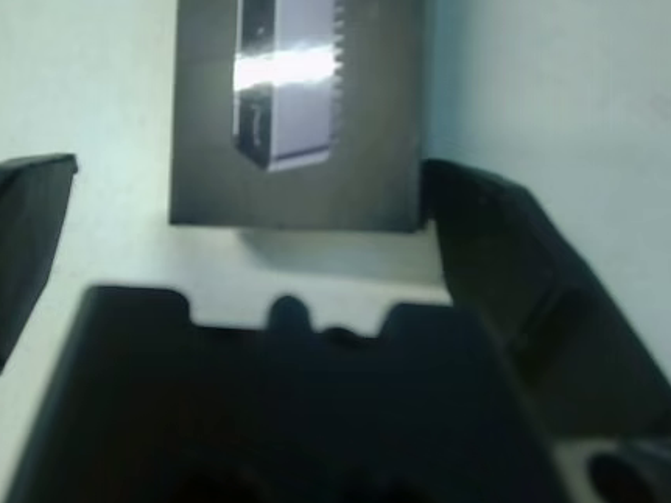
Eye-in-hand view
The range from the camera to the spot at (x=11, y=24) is 12cm.
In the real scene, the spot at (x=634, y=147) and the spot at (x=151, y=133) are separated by 11cm, point to point.
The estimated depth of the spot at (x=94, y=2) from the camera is 12cm.
